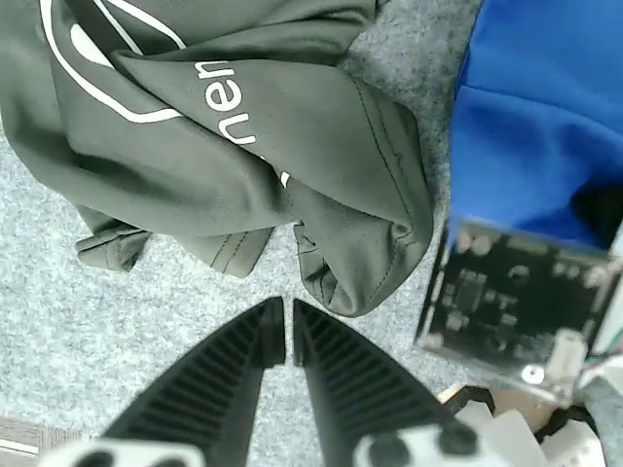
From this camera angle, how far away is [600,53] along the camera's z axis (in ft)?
0.587

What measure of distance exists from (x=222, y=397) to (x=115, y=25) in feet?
0.477

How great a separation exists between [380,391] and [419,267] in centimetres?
13.7

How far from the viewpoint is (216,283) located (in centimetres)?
22.5

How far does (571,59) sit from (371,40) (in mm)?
82

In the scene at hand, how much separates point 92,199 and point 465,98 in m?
0.158

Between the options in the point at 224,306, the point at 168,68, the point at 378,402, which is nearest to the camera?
the point at 378,402

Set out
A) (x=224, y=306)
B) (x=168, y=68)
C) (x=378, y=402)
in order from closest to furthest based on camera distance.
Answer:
(x=378, y=402), (x=168, y=68), (x=224, y=306)

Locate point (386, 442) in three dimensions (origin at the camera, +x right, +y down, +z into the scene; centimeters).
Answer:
(1.4, 3.6, 7.5)

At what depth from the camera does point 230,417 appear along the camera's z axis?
8.5 cm

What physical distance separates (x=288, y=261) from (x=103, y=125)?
0.333 ft

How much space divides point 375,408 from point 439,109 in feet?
0.472

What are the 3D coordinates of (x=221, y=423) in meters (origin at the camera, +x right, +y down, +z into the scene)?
(-0.015, 0.036, 0.083)

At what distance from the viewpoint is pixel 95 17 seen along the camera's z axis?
0.164 m

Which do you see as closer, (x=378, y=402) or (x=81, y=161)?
(x=378, y=402)

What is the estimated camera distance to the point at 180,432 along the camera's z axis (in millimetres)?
80

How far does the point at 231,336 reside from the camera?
11.2 cm

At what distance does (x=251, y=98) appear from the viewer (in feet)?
0.522

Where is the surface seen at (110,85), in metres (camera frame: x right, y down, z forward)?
(-0.070, -0.053, 0.162)

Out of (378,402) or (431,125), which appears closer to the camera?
(378,402)

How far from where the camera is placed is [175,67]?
6.21 inches

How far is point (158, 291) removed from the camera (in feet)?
0.739
